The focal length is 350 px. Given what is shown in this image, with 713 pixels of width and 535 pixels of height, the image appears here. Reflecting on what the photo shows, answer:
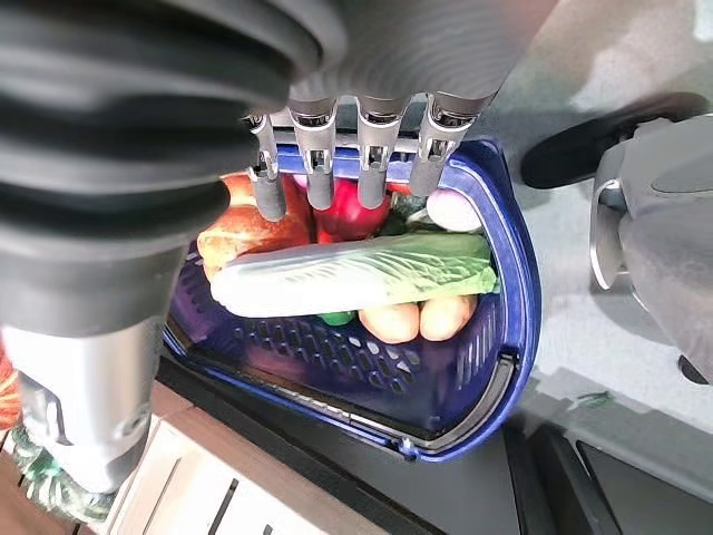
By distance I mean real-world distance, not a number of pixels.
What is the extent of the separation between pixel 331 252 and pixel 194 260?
252mm

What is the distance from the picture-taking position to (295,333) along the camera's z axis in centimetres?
54.7

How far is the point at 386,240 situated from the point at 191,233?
1.235 ft

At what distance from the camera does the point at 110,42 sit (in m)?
0.04

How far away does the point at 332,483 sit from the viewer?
43.0 centimetres

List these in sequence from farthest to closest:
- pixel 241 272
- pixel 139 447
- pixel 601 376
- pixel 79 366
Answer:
pixel 601 376 → pixel 241 272 → pixel 139 447 → pixel 79 366

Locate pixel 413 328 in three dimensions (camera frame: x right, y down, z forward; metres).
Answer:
(0.104, 0.060, 0.488)

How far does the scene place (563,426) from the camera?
2.456ft

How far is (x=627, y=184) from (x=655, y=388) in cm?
56.3

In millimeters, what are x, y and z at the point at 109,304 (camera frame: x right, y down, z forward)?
(-39, 3, 60)

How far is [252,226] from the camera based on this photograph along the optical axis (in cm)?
44.6

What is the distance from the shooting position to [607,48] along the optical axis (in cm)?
46.2

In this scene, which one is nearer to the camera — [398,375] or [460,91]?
[460,91]

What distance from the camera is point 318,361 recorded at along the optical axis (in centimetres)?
49.8

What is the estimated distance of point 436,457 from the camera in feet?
1.22

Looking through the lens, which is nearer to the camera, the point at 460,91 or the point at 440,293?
the point at 460,91

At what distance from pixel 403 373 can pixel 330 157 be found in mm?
367

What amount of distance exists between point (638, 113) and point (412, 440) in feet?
1.73

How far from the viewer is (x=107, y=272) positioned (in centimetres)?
5.7

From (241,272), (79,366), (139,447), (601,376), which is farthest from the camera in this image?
(601,376)

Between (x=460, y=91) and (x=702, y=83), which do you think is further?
(x=702, y=83)

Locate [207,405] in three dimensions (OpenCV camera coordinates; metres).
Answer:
(-0.174, 0.160, 0.472)

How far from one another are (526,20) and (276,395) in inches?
18.05
